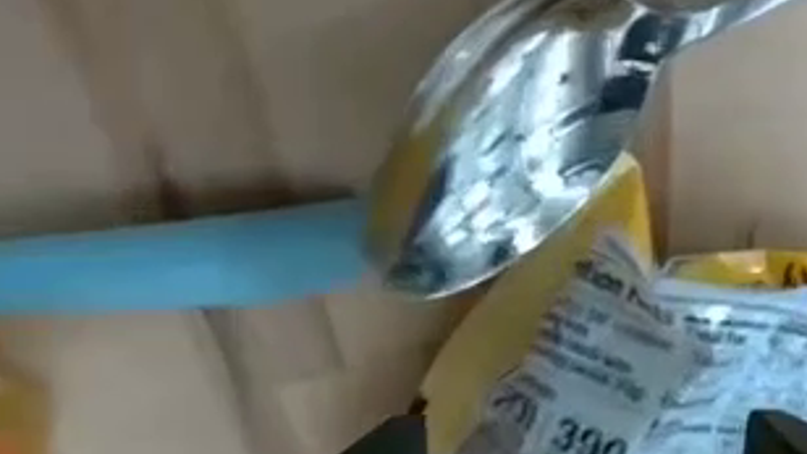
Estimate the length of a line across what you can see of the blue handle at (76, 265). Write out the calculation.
Actual size ≈ 1.3 cm
Edge pixels: (73, 237), (82, 310)
Apparent size = √((82 − 73)² + (310 − 237)²) = 74 px
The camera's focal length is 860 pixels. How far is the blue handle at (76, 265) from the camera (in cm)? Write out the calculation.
Depth = focal length × actual size ÷ apparent size = 860 × 1.3 ÷ 74 = 15.1 cm
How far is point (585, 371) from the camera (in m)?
0.148
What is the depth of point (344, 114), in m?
0.147
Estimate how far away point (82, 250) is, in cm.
14.1
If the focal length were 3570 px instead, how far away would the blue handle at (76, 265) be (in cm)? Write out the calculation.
Depth = focal length × actual size ÷ apparent size = 3570 × 1.3 ÷ 74 = 62.7 cm
